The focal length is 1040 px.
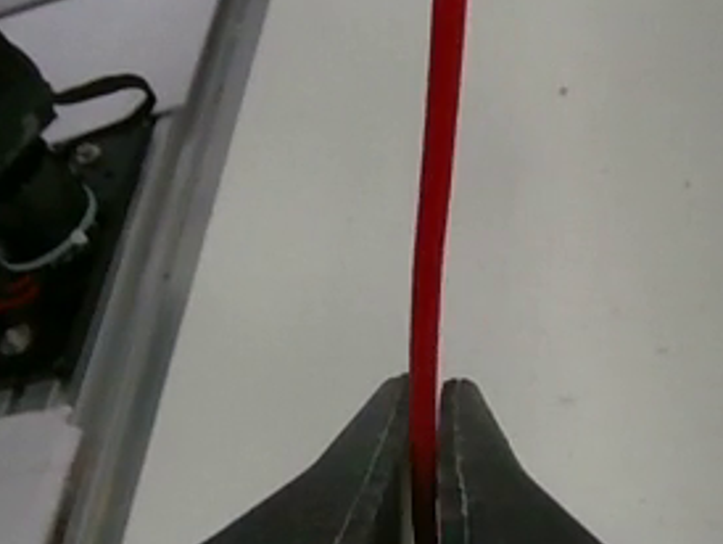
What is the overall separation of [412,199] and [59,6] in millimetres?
455

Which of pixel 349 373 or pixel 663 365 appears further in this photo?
pixel 349 373

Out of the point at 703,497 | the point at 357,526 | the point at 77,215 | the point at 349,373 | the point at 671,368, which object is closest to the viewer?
the point at 357,526

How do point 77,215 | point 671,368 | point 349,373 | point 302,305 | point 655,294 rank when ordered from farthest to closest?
point 77,215
point 302,305
point 349,373
point 655,294
point 671,368

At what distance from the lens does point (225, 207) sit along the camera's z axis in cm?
60.4

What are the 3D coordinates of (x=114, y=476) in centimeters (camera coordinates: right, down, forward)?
(-11.5, 9.7, 50.0)

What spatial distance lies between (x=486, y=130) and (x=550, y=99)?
0.038 meters

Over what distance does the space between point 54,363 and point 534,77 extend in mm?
300

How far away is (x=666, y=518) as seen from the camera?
370mm

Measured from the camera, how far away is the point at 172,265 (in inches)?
23.27

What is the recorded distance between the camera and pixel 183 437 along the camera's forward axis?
49.7 centimetres

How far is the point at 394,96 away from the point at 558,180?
5.51 inches

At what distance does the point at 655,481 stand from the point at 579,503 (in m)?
0.030

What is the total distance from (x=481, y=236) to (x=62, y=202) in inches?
9.62

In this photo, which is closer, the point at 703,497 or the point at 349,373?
the point at 703,497

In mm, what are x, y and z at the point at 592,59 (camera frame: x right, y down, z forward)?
(128, -117, 562)

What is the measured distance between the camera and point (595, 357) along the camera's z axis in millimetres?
431

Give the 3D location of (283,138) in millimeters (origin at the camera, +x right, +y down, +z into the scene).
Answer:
(-45, -79, 626)

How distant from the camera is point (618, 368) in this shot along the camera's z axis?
0.422 meters

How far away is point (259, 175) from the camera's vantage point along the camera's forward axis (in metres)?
0.610

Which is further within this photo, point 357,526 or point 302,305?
point 302,305

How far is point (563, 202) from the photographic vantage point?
0.499 metres

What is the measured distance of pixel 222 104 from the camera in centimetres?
68.9
